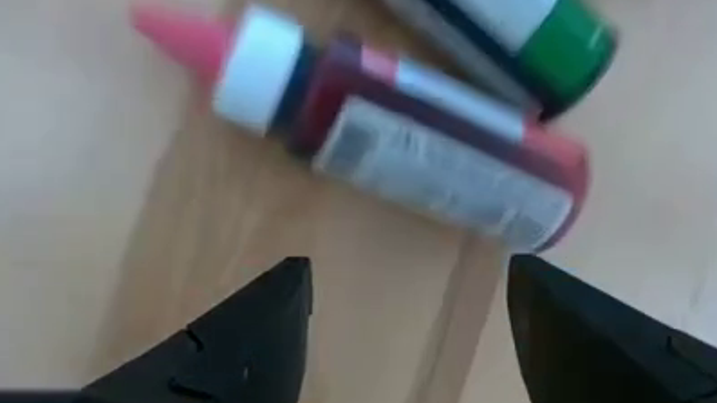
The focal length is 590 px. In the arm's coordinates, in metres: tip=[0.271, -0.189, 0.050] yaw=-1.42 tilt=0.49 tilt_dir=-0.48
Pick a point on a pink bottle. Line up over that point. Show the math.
Pink bottle: pixel (400, 132)
Where the gripper would land: (332, 258)
Error right in the picture ≈ 0.007 m
Error up in the picture ≈ 0.031 m
Picture right, in the arm's axes = (cos(yaw), sin(yaw)) = (cos(-1.42), sin(-1.42)) = (0.150, -0.989)
Picture up, in the arm's axes = (-sin(yaw), cos(yaw)) = (0.989, 0.150)
Move = error right · picture right + error up · picture up = 0.007 · (0.150, -0.989) + 0.031 · (0.989, 0.150) = (0.032, -0.002) m
Goal = tip + move = (0.271, -0.189) + (0.032, -0.002) = (0.303, -0.191) m
Length of the move = √(0.032² + (-0.002)²) = 0.032 m
Lined up before the move (within 0.02 m)? 0.032 ≥ 0.02, so no
